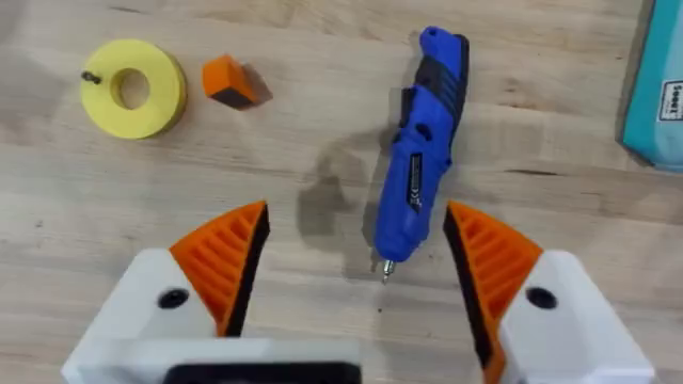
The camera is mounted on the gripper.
How broad is the screwdriver located at column 422, row 149?
5.4 cm

Give me a length estimate for the screwdriver located at column 422, row 149.
20.0 cm

What's the spatial distance between the disc located at column 130, row 90 and the screwdriver located at column 422, row 149?
27.2 cm

Compute the depth of the disc located at column 130, row 90 in camera coordinates.
36.1 cm

